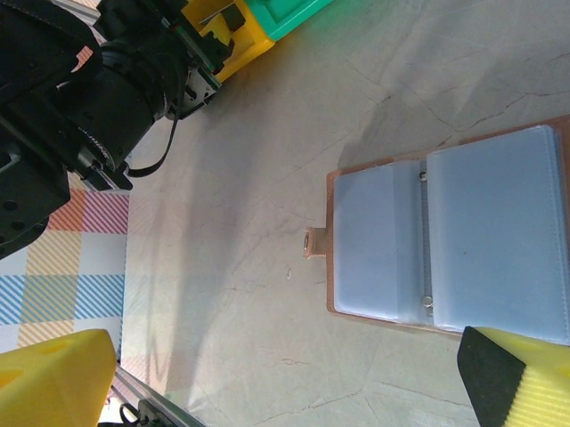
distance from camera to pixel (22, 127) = 0.190 metres
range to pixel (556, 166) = 0.150 metres
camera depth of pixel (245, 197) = 0.367 metres
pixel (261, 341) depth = 0.321 metres
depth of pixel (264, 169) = 0.344 metres
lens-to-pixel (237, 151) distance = 0.389 metres
